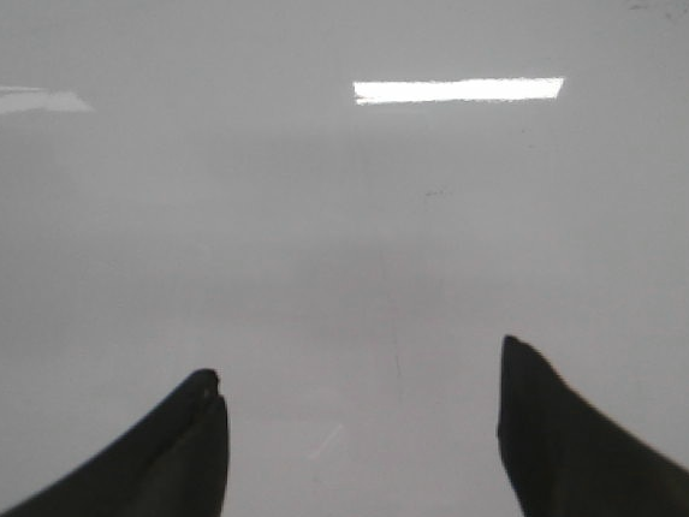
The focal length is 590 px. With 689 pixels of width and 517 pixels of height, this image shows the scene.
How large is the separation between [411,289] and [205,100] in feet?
0.48

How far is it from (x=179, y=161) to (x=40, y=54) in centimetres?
8.9

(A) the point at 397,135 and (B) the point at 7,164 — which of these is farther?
(B) the point at 7,164

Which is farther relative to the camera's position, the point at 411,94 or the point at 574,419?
the point at 411,94

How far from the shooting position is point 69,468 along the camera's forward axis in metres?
0.37

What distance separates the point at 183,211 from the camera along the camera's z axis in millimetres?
323

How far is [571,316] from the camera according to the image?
1.046 ft

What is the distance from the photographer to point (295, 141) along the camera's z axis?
1.012 feet

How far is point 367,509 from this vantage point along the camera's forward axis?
0.36 m

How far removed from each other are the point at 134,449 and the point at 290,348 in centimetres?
25.3

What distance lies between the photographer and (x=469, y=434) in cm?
34.0

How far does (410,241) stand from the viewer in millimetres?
316

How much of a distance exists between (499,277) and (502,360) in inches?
1.92

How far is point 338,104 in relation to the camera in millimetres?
302

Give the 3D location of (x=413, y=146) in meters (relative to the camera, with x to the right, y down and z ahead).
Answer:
(0.035, -0.058, 0.304)

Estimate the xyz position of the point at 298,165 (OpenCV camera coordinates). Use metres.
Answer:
(-0.024, -0.049, 0.311)

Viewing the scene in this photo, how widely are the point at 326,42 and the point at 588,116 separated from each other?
0.445 ft

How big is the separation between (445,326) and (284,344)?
91 millimetres

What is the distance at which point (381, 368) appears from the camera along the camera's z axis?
0.34 m

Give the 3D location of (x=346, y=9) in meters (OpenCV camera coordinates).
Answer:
(0.001, -0.123, 0.291)

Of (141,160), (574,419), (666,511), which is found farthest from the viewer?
(141,160)

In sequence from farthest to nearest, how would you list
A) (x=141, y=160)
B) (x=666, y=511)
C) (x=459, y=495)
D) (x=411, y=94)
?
(x=459, y=495)
(x=141, y=160)
(x=411, y=94)
(x=666, y=511)

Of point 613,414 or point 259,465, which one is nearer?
point 613,414
